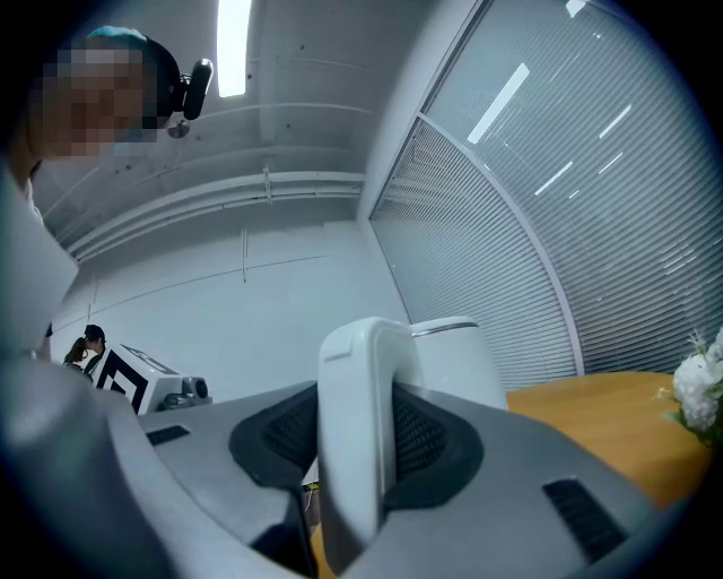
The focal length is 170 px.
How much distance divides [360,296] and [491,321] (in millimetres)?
1119

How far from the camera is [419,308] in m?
1.297

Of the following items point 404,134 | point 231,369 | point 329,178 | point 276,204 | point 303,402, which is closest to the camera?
point 303,402

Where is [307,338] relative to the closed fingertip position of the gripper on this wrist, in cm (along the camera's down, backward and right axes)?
(35.2, -127.7, -45.1)

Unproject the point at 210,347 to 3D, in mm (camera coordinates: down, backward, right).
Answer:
(496, -1162, -1323)

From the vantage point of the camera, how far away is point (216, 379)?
1081 millimetres

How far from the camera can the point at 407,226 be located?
1.276 meters

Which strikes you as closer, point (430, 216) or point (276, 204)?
point (430, 216)

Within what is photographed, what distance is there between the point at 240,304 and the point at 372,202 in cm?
162.8

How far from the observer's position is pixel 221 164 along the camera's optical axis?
1533mm

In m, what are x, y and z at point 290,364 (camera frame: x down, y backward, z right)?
(0.603, -1.273, -0.580)

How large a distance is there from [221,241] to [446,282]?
2.217 meters

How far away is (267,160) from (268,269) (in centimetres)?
148.5

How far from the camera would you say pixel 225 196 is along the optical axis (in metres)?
1.279

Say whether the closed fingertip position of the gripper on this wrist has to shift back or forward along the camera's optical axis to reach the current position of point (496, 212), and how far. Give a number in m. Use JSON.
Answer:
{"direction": "forward", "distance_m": 0.534}

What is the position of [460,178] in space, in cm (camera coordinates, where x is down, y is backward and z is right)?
(-62.7, -76.7, 54.7)

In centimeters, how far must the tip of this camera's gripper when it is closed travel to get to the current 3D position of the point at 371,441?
5.1

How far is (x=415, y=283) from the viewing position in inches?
51.47

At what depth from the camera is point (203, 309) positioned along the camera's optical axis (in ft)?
4.131

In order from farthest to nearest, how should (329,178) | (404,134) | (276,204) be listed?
(276,204)
(329,178)
(404,134)

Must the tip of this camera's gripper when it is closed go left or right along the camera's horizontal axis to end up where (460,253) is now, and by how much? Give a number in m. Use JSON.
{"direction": "right", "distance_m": 0.572}

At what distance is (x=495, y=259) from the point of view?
697mm

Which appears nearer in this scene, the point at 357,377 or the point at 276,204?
the point at 357,377

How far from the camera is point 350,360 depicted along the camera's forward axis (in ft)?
0.253

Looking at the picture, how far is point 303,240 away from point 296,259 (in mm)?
260

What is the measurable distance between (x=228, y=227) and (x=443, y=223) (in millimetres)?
2182
